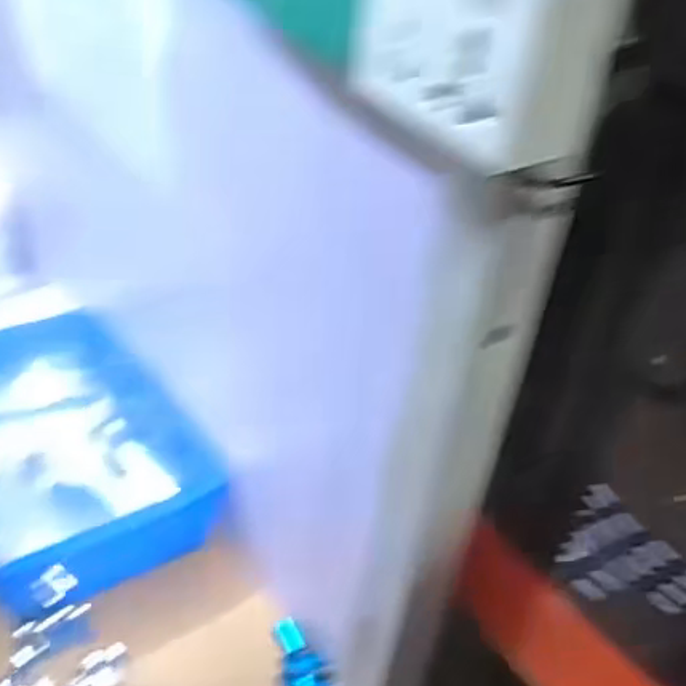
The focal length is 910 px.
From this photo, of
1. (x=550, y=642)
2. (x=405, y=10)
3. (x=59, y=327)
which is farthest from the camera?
(x=59, y=327)

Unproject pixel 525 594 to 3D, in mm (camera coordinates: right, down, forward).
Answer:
(115, 158, 572)

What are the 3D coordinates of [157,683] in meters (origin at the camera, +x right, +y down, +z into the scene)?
(-0.148, 0.271, 0.718)

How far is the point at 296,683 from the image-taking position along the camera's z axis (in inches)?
29.02

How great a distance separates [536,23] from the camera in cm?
30.0

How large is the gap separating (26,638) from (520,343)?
50.6 centimetres

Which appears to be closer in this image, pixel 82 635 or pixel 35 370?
pixel 82 635

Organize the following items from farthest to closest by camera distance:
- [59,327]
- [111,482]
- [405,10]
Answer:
1. [59,327]
2. [111,482]
3. [405,10]

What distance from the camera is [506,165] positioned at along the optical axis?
333mm

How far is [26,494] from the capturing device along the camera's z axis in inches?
34.69

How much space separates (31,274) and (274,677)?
24.53 inches

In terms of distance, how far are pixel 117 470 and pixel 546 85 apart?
0.697 m

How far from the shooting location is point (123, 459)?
36.19 inches

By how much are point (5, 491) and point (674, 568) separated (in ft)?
2.232

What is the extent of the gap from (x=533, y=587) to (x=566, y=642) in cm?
3.8

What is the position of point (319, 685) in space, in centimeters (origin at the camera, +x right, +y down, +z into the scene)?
(-2.0, 27.7, 73.3)

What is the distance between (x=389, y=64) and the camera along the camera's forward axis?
355 millimetres

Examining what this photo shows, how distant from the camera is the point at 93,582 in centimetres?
77.8

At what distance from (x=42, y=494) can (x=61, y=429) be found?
0.092 meters

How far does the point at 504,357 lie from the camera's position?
1.597 feet

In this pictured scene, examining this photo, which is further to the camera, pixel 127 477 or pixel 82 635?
pixel 127 477

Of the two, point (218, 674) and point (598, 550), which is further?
point (598, 550)

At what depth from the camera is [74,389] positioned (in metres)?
0.987
